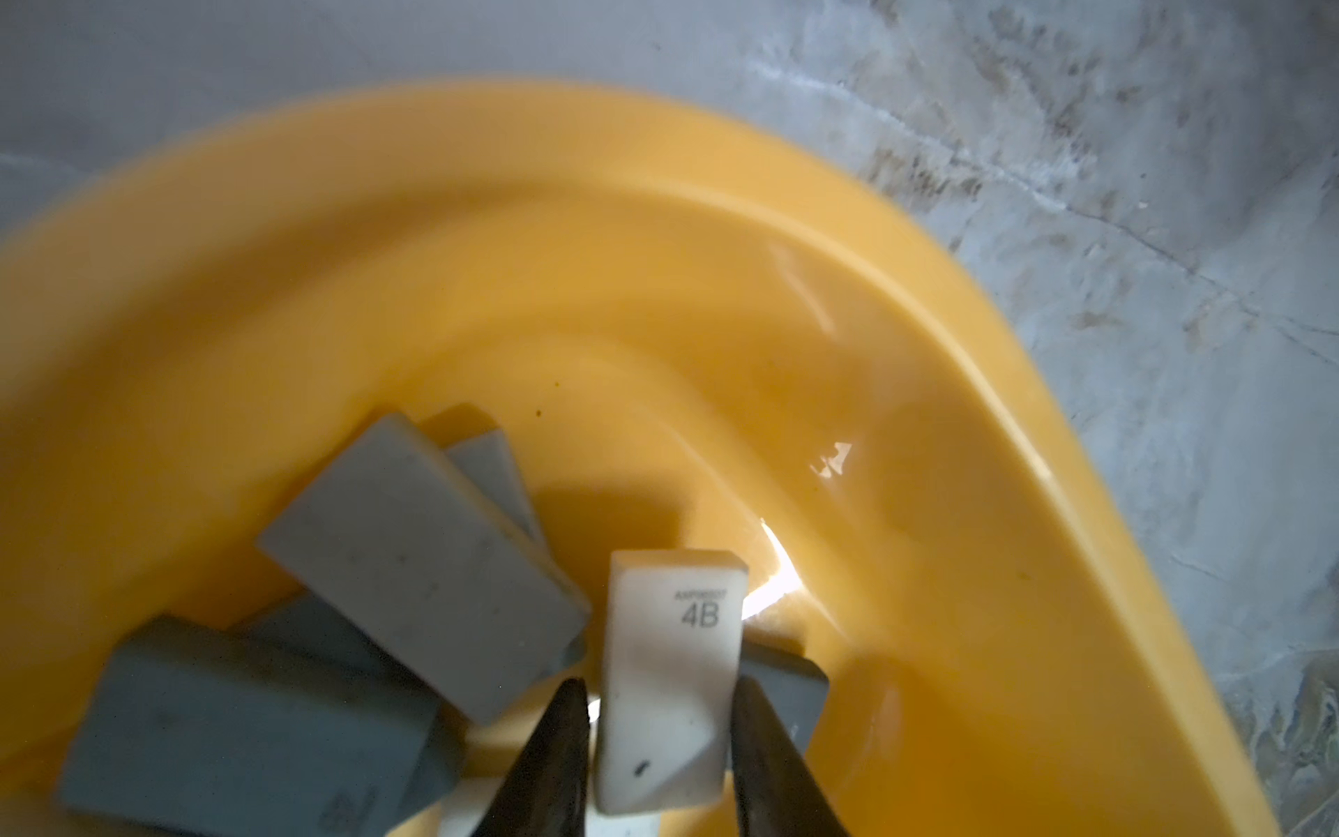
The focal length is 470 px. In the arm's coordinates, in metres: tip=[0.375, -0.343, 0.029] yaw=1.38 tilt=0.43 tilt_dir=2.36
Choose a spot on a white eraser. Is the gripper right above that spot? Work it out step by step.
White eraser: pixel (671, 653)
Spot straight below the gripper: (663, 701)
Error right in the image ≈ -0.001 m
Error up in the image ≈ 0.015 m
Image right, in the arm's axes = (cos(yaw), sin(yaw)) = (cos(1.38), sin(1.38)) = (0.190, 0.982)
Image up, in the arm's axes = (-sin(yaw), cos(yaw)) = (-0.982, 0.190)
Move = error right × image right + error up × image up = -0.001 × (0.190, 0.982) + 0.015 × (-0.982, 0.190) = (-0.015, 0.002) m
New position = tip + move = (0.375, -0.343) + (-0.015, 0.002) = (0.360, -0.341) m
Distance to move = √((-0.015)² + 0.002²) = 0.015 m
Lined up (within 0.02 m)? 0.015 < 0.02, so yes
